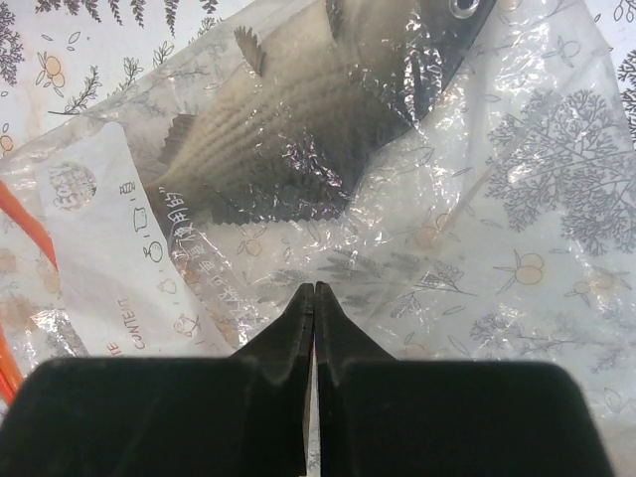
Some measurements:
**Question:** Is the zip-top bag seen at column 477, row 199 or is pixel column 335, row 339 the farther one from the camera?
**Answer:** zip-top bag seen at column 477, row 199

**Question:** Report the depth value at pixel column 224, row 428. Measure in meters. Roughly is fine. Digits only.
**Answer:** 0.03

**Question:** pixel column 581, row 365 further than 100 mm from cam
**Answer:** Yes.

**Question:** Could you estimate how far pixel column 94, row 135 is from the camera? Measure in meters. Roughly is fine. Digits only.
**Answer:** 0.21

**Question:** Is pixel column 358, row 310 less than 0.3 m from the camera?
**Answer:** Yes.

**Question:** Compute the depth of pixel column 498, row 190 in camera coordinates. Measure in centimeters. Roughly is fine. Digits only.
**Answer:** 17

